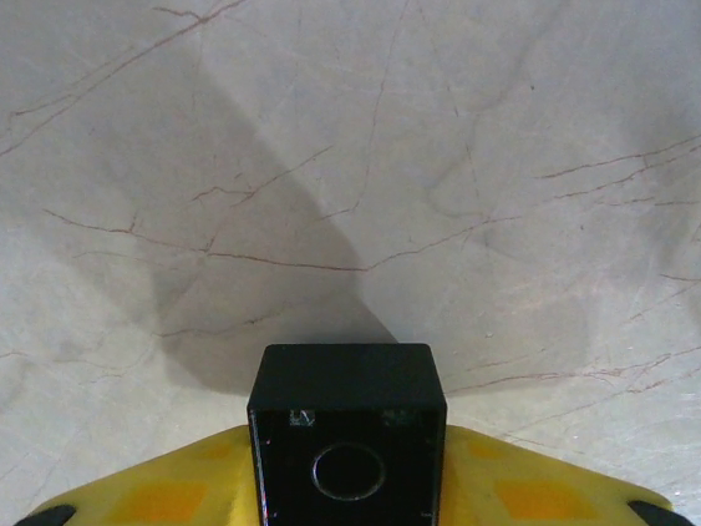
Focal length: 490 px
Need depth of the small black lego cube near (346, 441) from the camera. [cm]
7.9 centimeters.
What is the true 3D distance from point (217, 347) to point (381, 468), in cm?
4.1 centimeters.
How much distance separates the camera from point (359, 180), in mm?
87 millimeters.
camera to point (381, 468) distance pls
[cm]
8.0 centimeters.
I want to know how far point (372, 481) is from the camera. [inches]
3.2 inches.
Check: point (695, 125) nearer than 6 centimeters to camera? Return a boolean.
False
